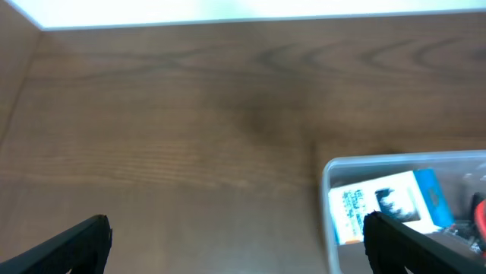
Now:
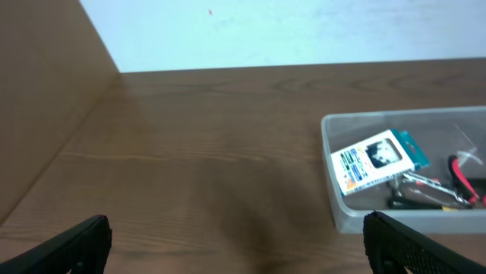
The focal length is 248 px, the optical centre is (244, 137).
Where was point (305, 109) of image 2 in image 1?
[301, 101]
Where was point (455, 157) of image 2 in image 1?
[481, 198]
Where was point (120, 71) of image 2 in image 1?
[42, 27]
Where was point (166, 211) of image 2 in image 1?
[138, 257]
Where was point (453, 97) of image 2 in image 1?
out of view
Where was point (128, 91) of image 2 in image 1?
[61, 65]
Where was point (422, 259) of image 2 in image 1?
on the gripper
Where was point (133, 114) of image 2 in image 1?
[74, 107]
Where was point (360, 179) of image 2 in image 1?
hidden
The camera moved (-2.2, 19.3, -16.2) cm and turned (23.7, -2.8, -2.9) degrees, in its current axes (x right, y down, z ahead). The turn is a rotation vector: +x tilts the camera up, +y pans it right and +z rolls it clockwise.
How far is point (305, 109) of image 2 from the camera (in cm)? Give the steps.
Match in image 1: (301, 101)
Lens distortion: small
Without the rotation = (301, 101) rotated by (-23.7, 2.8, 2.9) degrees = (315, 209)
Parallax in y = 209 - 109 = 100 px
Pixels from centre = 209 - 137 = 72 px
Depth = (focal length * move down - pixels from centre * move ahead) / parallax = (248 * 19.3 - 72 * (-16.2)) / 100 = (4786.4 - (-1166.4)) / 100 = 5952.8 / 100 = 59.5 cm
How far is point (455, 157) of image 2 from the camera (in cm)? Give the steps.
Match in image 1: (481, 198)
Lens distortion: small
Without the rotation = (481, 198) rotated by (-23.7, 2.8, 2.9) degrees = (562, 354)
Parallax in y = 354 - 157 = 197 px
Pixels from centre = 354 - 137 = 217 px
Depth = (focal length * move down - pixels from centre * move ahead) / parallax = (248 * 19.3 - 217 * (-16.2)) / 197 = (4786.4 - (-3515.4)) / 197 = 8301.8 / 197 = 42.1 cm
